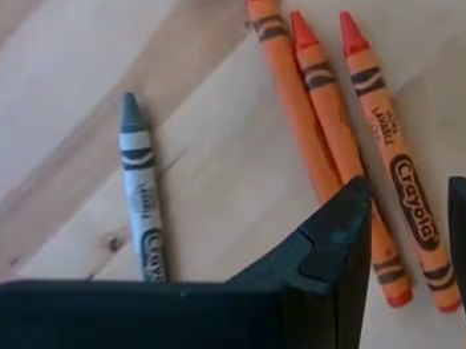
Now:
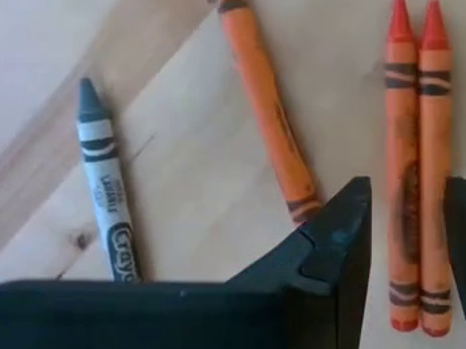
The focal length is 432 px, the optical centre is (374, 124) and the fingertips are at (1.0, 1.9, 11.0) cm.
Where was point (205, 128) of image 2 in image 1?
[239, 140]
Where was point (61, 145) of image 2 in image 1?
[102, 153]
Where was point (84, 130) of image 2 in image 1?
[124, 140]
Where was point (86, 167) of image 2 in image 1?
[125, 175]
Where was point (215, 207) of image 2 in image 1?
[244, 215]
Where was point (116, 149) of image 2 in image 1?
[153, 159]
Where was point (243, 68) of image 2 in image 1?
[283, 89]
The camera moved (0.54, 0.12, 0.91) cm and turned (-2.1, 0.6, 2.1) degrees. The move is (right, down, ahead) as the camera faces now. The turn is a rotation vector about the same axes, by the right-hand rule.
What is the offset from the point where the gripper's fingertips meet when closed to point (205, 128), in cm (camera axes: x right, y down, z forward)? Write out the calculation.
Same point in image 1: (239, 140)
Lens distortion: small
Corrected for the turn = (239, 140) rotated by (2.1, -0.6, -2.1) degrees = (235, 129)
Shift in x = 235 − 205 = 30 px
Pixels from centre = 235 − 374 = -139 px
Depth = (focal length × move right − pixels from centre × move ahead) / shift = (432 × 0.54 − (-139) × 0.91) / 30 = (233.28 − (-126.49)) / 30 = 359.77 / 30 = 12.0 cm
Right of the camera = (x − centre x) × depth / focal length = (205 − 374) × 12.0 / 432 = -4.7 cm
Down from the camera = (y − centre y) × depth / focal length = (128 − 124) × 12.0 / 432 = 0.1 cm
From the fingertips = (right, down, depth) − fingertips = (-4.7, 0.1, 12.0) − (1.0, 1.9, 11.0) = (-5.7, -1.8, 1.0) cm
Between the fingers? no
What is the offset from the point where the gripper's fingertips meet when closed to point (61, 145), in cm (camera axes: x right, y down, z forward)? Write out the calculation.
Same point in image 1: (102, 153)
Lens distortion: small
Corrected for the turn = (102, 153) rotated by (2.1, -0.6, -2.1) degrees = (97, 147)
Shift in x = 97 − 61 = 36 px
Pixels from centre = 97 − 374 = -277 px
Depth = (focal length × move right − pixels from centre × move ahead) / shift = (432 × 0.54 − (-277) × 0.91) / 36 = (233.28 − (-252.07)) / 36 = 485.35 / 36 = 13.5 cm
Right of the camera = (x − centre x) × depth / focal length = (61 − 374) × 13.5 / 432 = -9.8 cm
Down from the camera = (y − centre y) × depth / focal length = (145 − 124) × 13.5 / 432 = 0.7 cm
From the fingertips = (right, down, depth) − fingertips = (-9.8, 0.7, 13.5) − (1.0, 1.9, 11.0) = (-10.8, -1.2, 2.5) cm
Between the fingers? no
